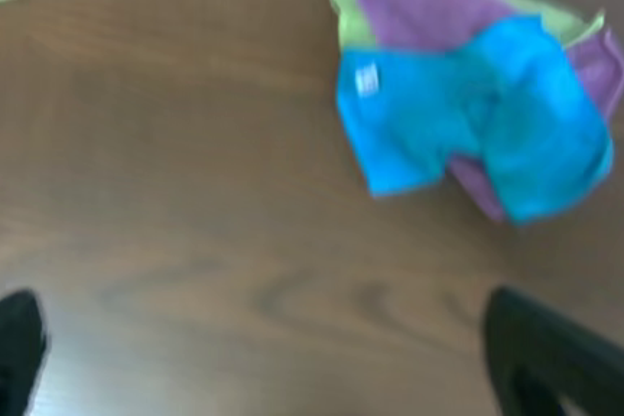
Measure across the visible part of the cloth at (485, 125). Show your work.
Real size ≈ 24.5 cm
Edges: (355, 150), (592, 105)
Size in pixels = √((592 − 355)² + (150 − 105)²) = 241 px
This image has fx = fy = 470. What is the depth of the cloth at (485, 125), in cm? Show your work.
Depth = focal length × real size ÷ size in pixels = 470 × 24.5 ÷ 241 = 47.8 cm
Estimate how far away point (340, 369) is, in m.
0.406
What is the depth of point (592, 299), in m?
0.440
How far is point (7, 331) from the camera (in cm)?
8.6
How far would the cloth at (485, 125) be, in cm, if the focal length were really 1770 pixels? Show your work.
Depth = focal length × real size ÷ size in pixels = 1770 × 24.5 ÷ 241 = 179.9 cm
